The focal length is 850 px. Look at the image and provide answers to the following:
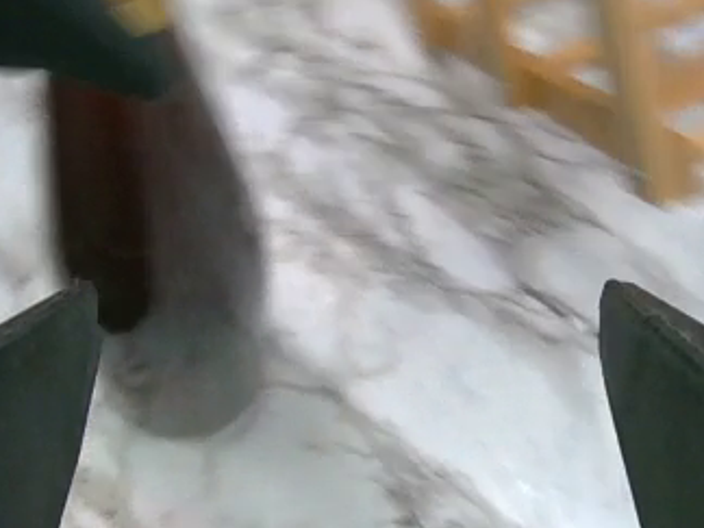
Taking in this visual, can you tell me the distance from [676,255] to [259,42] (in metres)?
0.25

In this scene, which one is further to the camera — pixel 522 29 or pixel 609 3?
pixel 522 29

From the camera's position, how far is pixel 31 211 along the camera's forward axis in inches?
17.49

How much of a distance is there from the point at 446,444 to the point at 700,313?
0.462 ft

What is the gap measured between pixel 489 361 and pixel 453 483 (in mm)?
59

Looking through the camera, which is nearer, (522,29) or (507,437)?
(507,437)

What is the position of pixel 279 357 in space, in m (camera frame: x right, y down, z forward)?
(-0.035, 0.045, 0.420)

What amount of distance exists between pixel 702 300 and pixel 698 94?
0.18m

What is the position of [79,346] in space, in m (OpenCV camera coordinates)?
(-0.044, 0.013, 0.141)

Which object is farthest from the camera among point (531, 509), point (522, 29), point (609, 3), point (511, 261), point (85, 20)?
point (522, 29)

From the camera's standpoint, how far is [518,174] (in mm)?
438

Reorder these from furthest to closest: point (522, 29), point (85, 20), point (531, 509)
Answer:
point (522, 29) > point (531, 509) > point (85, 20)

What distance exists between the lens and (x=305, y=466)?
40.6 cm

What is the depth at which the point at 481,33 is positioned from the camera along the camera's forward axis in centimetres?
34.4

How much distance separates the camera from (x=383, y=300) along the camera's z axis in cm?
42.4

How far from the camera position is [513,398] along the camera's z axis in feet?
1.35

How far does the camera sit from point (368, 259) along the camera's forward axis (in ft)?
1.41

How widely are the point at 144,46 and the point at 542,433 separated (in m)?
0.31

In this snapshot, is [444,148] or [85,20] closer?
[85,20]

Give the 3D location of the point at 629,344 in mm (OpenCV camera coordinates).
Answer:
(43, 12, 131)

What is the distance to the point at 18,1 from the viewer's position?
0.483 ft

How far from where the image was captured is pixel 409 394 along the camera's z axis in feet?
1.35
